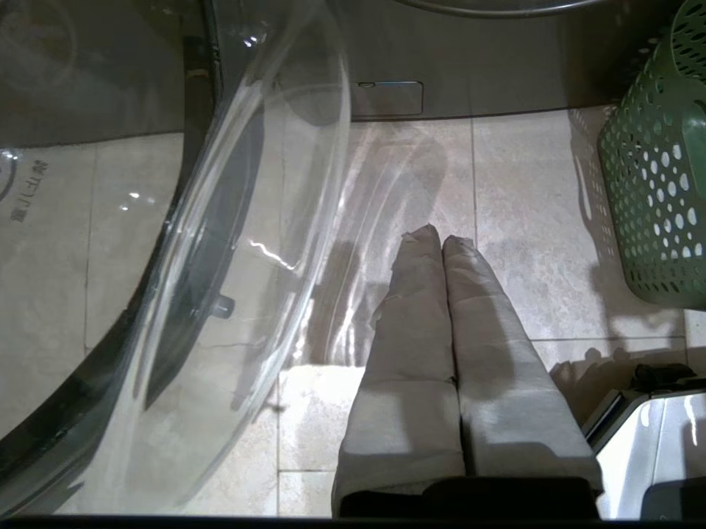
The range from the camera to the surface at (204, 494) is 31 in.
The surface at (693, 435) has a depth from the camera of 19 in.
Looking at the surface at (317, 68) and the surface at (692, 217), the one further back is the surface at (317, 68).
